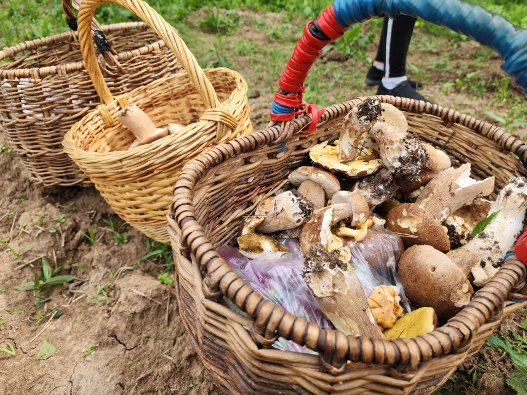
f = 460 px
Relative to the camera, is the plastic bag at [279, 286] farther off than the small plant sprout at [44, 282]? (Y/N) N
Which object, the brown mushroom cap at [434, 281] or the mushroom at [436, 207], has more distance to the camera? The mushroom
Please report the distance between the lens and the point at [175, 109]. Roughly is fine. 907mm
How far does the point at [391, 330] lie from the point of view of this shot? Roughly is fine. 482mm
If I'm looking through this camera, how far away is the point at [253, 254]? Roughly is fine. 543mm
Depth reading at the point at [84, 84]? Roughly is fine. 819mm
